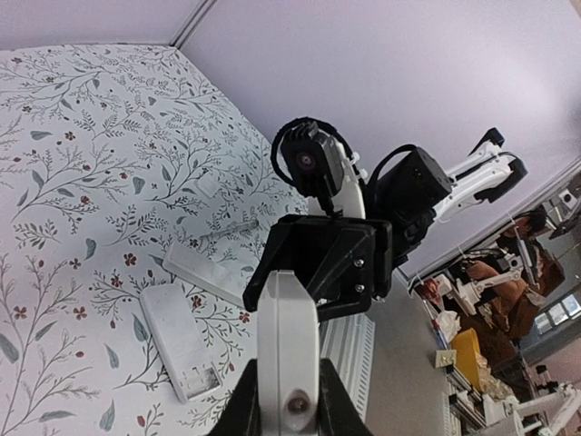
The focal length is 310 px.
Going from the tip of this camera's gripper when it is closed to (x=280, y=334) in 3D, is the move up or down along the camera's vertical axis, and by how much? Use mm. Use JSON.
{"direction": "up", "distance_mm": 23}

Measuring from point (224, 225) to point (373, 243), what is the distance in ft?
1.022

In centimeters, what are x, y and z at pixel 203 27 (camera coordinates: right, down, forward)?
(-24.1, -53.5, 75.7)

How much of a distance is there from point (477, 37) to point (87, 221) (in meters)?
0.873

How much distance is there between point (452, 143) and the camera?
2.327 ft

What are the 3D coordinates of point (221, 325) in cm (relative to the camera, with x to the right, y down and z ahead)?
(-8.4, 13.9, 36.5)

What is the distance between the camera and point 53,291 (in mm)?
236

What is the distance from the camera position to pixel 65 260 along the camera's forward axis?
0.263 m

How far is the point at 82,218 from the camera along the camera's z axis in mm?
305

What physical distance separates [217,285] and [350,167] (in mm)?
229

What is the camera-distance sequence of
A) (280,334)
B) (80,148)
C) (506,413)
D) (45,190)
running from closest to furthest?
(280,334) < (45,190) < (80,148) < (506,413)

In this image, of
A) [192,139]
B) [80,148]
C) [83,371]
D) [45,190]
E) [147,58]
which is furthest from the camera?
[147,58]

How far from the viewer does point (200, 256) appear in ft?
1.248

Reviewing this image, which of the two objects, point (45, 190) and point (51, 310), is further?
point (45, 190)

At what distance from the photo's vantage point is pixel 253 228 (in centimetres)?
53.1

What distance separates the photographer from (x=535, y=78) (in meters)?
0.568

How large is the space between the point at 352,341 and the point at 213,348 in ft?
0.955

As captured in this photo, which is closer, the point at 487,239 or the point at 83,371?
the point at 83,371

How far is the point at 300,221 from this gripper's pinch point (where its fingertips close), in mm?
167

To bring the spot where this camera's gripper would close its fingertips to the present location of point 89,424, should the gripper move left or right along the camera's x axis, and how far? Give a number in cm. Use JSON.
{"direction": "left", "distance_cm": 17.3}

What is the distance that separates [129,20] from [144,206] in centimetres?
48.4

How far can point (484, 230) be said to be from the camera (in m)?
0.783

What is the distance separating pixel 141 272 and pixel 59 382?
161 mm

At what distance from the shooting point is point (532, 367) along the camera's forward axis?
2.395m

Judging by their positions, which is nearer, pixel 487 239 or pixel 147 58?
pixel 147 58

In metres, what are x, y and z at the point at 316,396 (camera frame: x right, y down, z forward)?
(0.007, 0.046, 0.068)

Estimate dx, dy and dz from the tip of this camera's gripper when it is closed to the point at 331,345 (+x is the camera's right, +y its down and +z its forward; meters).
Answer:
(0.074, 0.170, 0.395)
